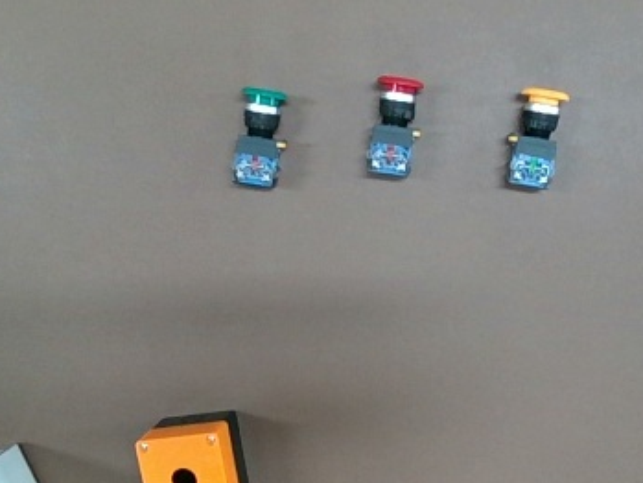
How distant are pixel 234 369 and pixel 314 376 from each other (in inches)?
2.83

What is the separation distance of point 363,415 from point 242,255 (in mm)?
179

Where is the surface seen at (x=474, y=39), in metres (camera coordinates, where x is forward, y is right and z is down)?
(0.592, 0.125, -0.163)

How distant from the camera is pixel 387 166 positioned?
0.58 meters

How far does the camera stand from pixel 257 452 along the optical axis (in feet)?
2.13

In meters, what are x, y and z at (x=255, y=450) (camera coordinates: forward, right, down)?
(0.648, -0.061, 0.193)

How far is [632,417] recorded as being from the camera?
0.60m

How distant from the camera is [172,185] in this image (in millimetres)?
638

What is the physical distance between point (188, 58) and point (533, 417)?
1.403 feet

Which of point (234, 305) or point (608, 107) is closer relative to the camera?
point (608, 107)

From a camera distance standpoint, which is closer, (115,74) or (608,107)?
(608,107)

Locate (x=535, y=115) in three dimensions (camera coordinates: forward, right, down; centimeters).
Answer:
(56.9, 17.1, -10.0)

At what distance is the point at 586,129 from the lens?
1.920 feet

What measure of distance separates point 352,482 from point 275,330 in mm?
157

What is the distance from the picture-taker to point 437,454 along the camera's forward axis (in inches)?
24.60

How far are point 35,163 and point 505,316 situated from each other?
16.87 inches

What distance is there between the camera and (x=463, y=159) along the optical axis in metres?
0.60

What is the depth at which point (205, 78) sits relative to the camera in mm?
626

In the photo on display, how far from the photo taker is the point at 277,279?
63.2 centimetres

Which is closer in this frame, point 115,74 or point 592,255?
point 592,255

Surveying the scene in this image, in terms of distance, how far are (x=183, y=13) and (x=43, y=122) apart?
0.15 m
